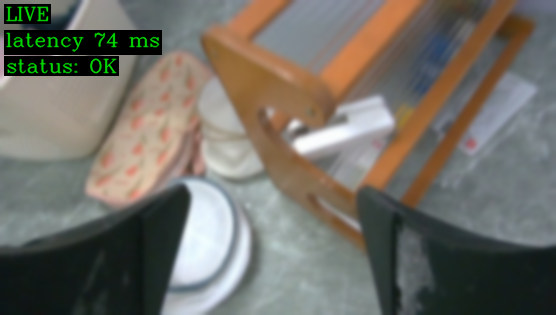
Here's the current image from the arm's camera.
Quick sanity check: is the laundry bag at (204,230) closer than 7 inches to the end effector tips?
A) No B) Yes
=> A
